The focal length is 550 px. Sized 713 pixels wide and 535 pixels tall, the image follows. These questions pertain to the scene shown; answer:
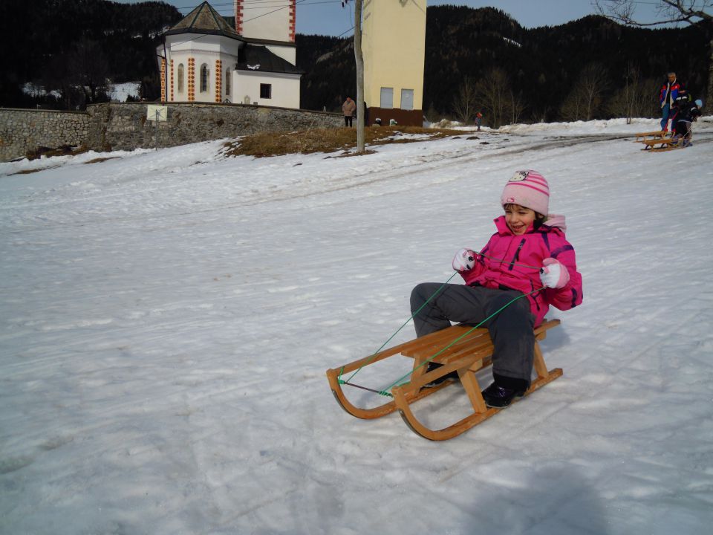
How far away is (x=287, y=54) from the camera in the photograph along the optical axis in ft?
139

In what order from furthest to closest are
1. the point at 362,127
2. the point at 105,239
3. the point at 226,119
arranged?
the point at 226,119 → the point at 362,127 → the point at 105,239

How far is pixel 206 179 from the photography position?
1709cm

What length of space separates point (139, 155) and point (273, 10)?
2075cm

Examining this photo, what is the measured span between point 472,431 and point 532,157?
47.4ft

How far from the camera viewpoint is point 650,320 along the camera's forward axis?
173 inches

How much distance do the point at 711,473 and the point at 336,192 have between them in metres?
11.9

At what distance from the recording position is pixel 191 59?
126 ft

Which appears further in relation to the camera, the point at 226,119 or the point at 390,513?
the point at 226,119

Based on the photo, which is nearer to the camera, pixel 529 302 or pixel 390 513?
pixel 390 513

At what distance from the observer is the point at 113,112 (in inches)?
1342

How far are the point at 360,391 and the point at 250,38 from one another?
43018 mm

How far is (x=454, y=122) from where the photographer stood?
48.2m

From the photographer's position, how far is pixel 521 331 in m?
2.95

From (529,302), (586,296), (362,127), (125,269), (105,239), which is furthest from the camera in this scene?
(362,127)

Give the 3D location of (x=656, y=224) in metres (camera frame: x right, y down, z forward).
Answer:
(4.17, -0.59, 7.64)

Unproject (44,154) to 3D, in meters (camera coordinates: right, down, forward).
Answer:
(-18.33, -6.66, 32.34)

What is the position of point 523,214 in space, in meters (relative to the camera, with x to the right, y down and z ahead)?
(1.04, -0.33, 3.40)

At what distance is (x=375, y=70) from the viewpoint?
36844mm

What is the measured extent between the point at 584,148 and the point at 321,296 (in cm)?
1348

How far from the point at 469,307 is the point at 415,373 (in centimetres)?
55

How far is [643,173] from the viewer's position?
1207 cm

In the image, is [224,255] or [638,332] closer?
[638,332]
